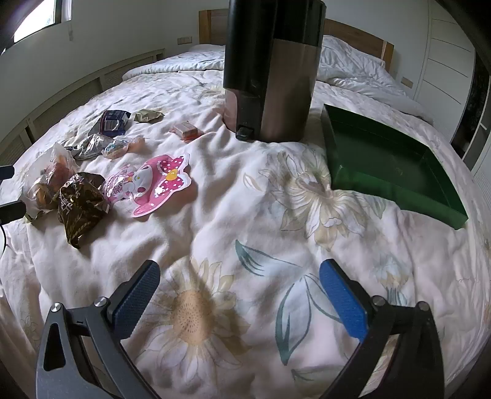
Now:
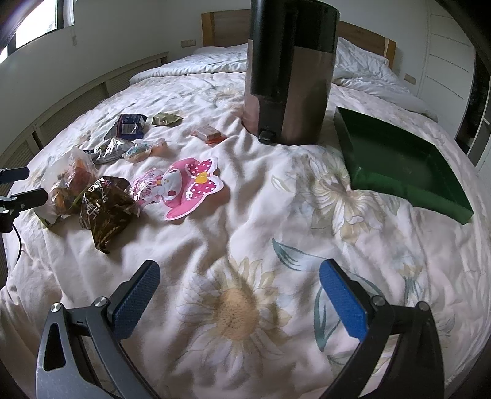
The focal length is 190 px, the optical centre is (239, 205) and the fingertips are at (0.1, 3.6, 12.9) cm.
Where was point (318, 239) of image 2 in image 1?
[289, 243]
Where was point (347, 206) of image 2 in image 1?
[323, 207]
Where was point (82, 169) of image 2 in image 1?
[62, 165]
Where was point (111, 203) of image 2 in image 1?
[83, 199]
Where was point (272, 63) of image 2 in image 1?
[246, 54]
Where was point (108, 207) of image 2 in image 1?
[80, 203]
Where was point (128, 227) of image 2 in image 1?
[99, 223]
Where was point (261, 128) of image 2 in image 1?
[240, 124]
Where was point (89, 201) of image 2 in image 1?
[64, 196]
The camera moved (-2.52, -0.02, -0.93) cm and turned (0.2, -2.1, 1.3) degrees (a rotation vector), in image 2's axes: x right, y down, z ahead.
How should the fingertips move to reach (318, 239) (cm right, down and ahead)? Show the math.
Same point in image 1: (289, 243)
Lens distortion: too large to triangulate
Depth ≈ 16.3 cm
Right of the camera ≈ 7.3 cm
Down from the camera ≈ 3.2 cm
From the fingertips = (right, down, depth) - fingertips = (7.3, 3.2, 16.3) - (0.1, 3.6, 12.9) = (7.2, -0.4, 3.4) cm
Between the fingers? no
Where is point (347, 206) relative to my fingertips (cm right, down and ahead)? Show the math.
Same point in image 1: (323, 207)
Lens distortion: too large to triangulate
Depth ≈ 17.6 cm
Right of the camera ≈ 11.2 cm
Down from the camera ≈ 0.0 cm
From the fingertips = (right, down, depth) - fingertips = (11.2, 0.0, 17.6) - (0.1, 3.6, 12.9) = (11.1, -3.6, 4.7) cm
Between the fingers? no
